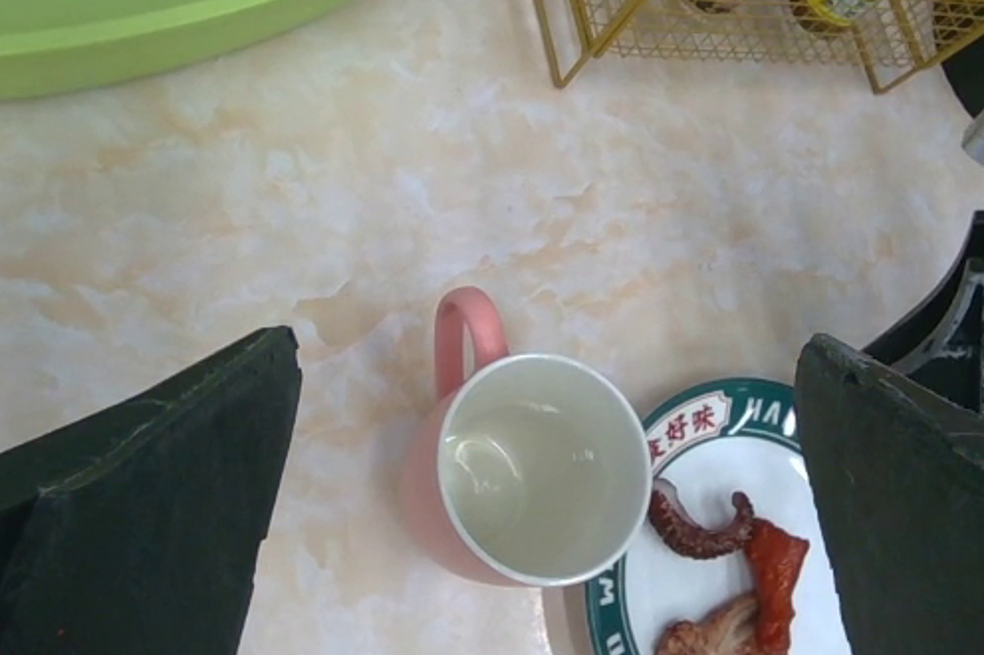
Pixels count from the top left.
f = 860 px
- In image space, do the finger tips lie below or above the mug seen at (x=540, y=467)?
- above
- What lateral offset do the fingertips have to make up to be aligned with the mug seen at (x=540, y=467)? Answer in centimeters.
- right 0.1 centimeters
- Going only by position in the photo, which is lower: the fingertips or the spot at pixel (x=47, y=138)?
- the fingertips
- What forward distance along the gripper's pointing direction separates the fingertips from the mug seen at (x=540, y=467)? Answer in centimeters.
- 8.5 centimeters
